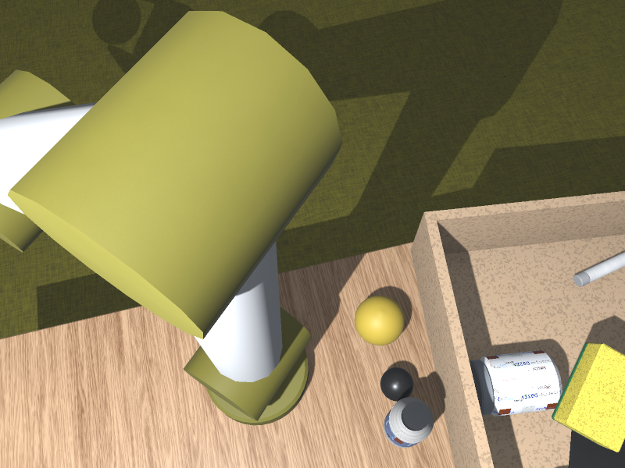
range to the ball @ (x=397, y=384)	69.2 cm.
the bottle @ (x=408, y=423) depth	60.6 cm.
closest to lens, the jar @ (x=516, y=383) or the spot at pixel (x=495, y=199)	The jar @ (x=516, y=383).
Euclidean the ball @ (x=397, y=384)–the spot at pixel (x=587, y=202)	33.8 cm.
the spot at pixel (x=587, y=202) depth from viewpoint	71.1 cm.
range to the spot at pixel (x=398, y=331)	71.3 cm.
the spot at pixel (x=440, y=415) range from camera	71.5 cm.
